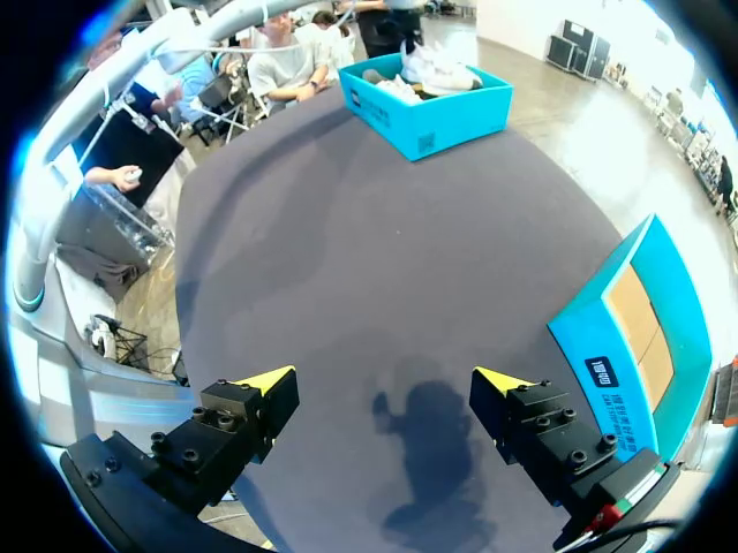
Operator: Distance from camera to pixel (x=251, y=277): does it exceed 31 centimeters? True or false?
Robot: True
Operator: Estimate depth: pixel (x=189, y=308).
Robot: 41.6 centimeters
Operator: At what distance from the camera does pixel (x=347, y=257) appear?
Robot: 40.5 centimeters
Operator: Depth reading at pixel (x=313, y=424)?
Robot: 31.2 centimeters
Operator: Which is further off, pixel (x=227, y=433) or pixel (x=550, y=184)?
Robot: Pixel (x=550, y=184)
